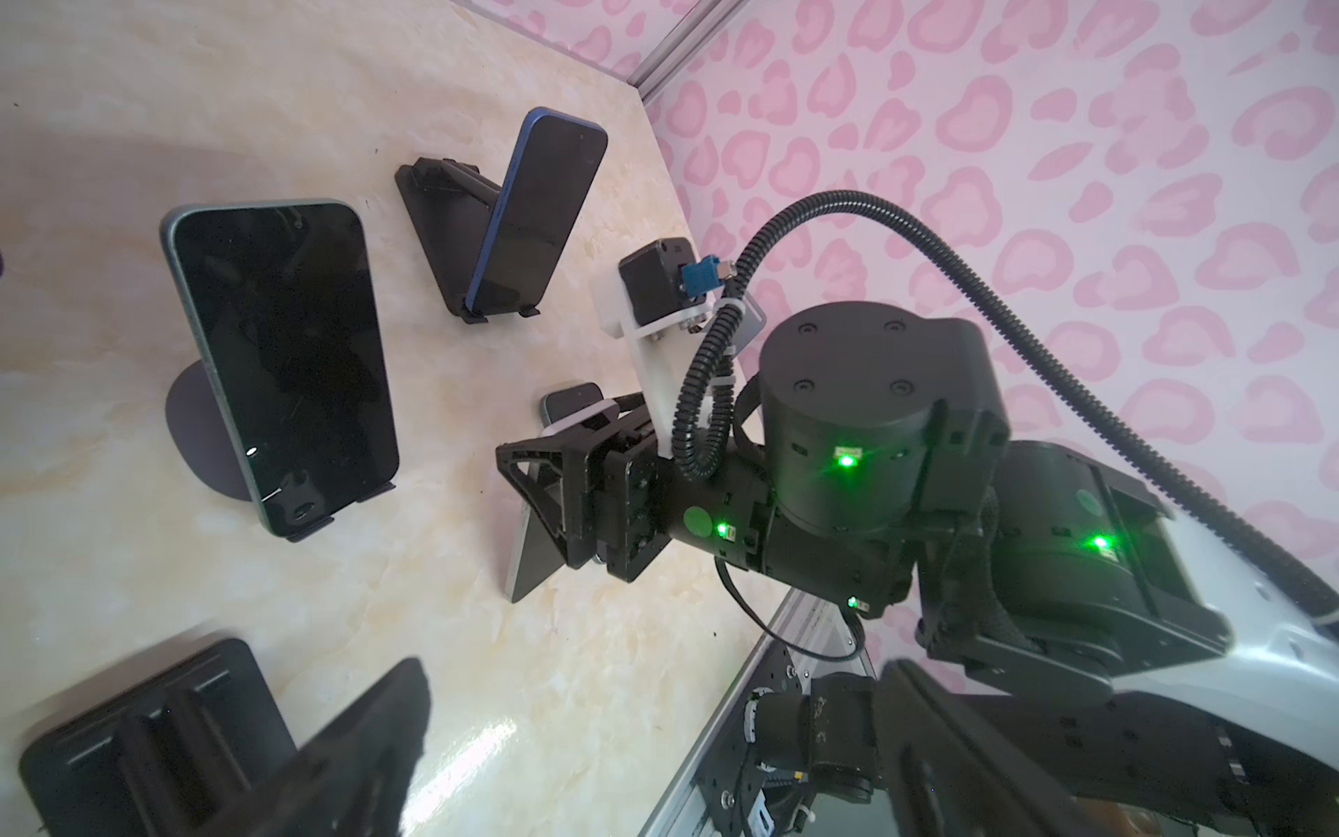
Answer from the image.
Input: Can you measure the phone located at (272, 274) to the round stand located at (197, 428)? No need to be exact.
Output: 4 inches
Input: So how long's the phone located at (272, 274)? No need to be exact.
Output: 6 inches
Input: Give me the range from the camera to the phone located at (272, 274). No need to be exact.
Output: 8 inches
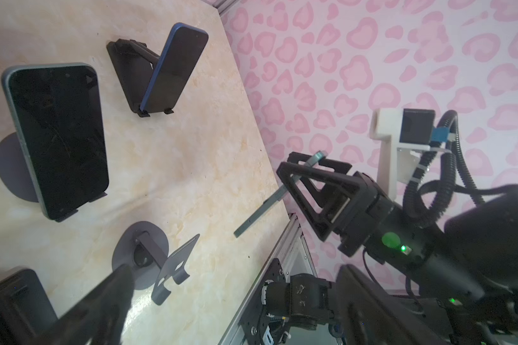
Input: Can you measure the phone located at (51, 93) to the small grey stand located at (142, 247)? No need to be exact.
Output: 8 inches
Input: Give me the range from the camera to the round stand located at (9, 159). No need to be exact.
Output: 9 inches
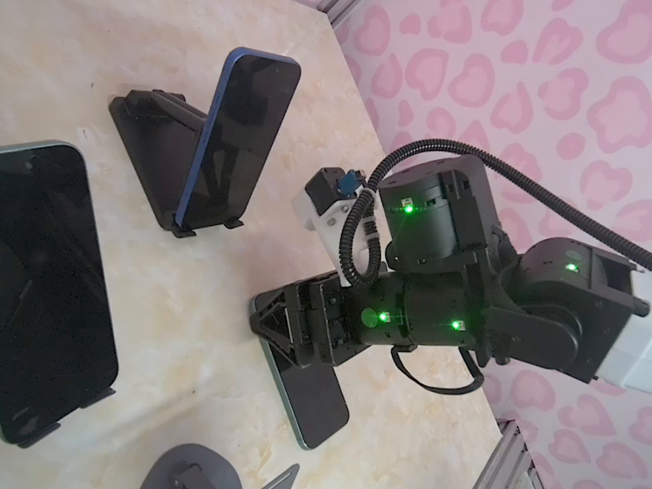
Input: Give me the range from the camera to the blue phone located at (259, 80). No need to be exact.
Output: 12 inches
